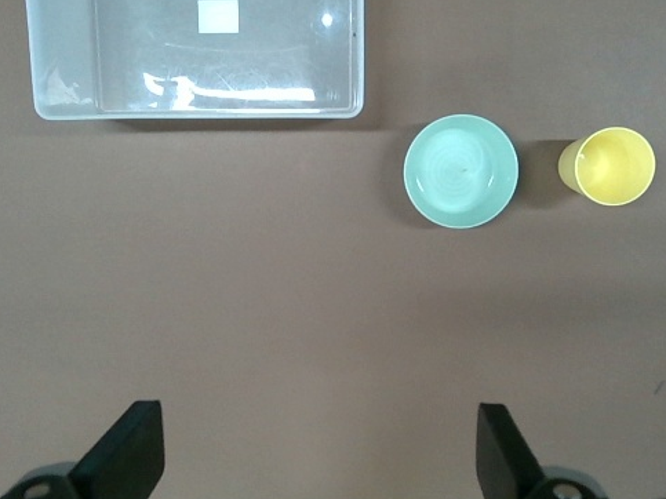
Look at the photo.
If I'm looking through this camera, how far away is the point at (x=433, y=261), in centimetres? 61.8 centimetres.
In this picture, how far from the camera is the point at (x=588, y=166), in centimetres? 57.7 centimetres.
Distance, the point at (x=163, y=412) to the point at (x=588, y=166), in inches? 23.0 inches.
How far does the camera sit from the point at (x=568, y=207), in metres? 0.595 metres.
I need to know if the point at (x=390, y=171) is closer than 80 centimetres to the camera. Yes.
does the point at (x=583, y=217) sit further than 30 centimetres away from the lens Yes.
